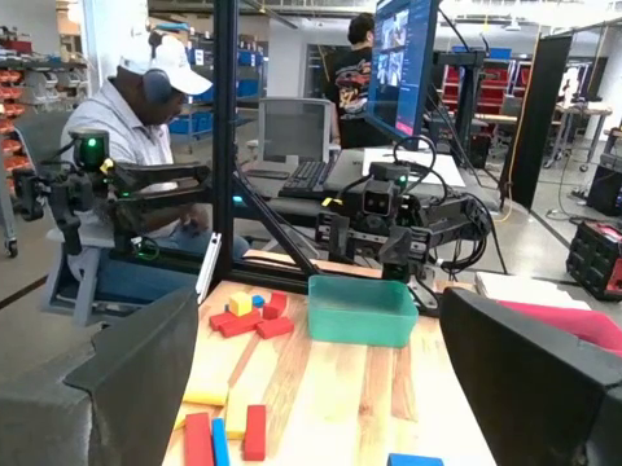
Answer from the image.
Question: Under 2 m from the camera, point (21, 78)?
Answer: No.

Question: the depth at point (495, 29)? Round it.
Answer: 4.76 m.

